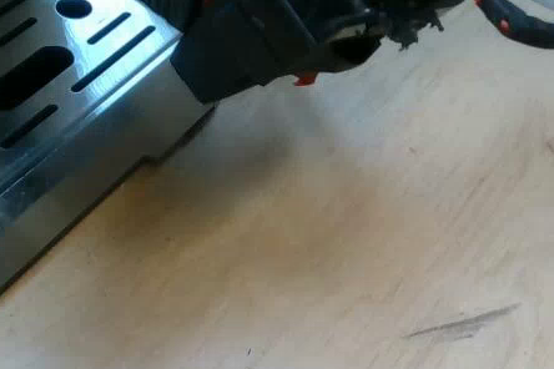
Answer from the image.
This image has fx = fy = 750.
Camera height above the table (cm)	30.8
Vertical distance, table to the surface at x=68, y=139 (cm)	5.6
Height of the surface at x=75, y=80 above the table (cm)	5.8
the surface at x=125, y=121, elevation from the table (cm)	5.0
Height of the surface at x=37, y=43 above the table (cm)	5.7
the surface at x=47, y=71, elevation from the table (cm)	5.0
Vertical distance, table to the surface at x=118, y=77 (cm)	5.8
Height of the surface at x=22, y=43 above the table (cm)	5.7
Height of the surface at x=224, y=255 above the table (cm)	0.0
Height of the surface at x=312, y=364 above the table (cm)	0.0
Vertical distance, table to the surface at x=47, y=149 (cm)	5.6
